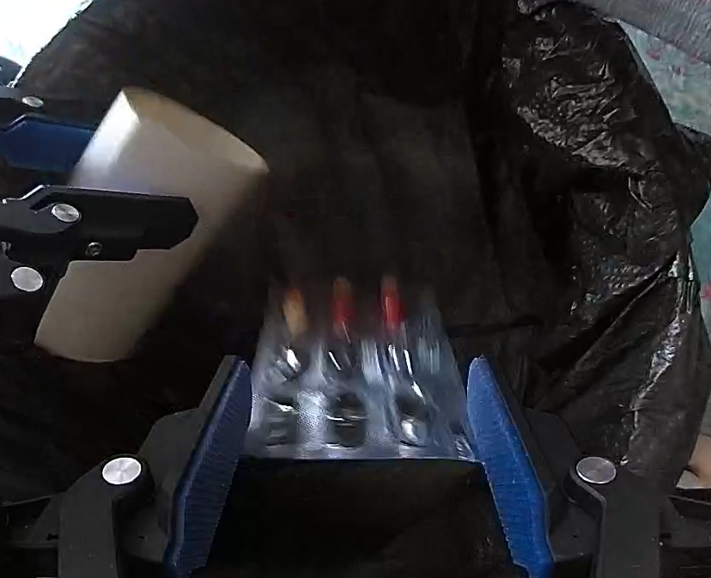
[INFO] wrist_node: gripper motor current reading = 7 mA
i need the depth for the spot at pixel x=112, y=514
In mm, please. 66 mm
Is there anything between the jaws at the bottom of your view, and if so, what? Yes, a clear plastic package with small red- and orange-tipped items inside is between the blue-padded jaws.
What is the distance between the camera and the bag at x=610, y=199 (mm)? 111 mm
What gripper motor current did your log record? The log recorded a gripper motor current of 7 mA.
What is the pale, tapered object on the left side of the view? It looks like a cup.
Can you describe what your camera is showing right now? Two blue-padded jaws reach in from the bottom of the view, with a clear plastic package holding small items with red and orange parts between them. On the left, another black-and-blue gripper is at a pale, tapered cup-like object. Black, crinkled plastic-like material covers most of the background, with bits of patterned fabric at the right edge.
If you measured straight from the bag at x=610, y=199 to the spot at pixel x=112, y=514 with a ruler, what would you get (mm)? 117 mm
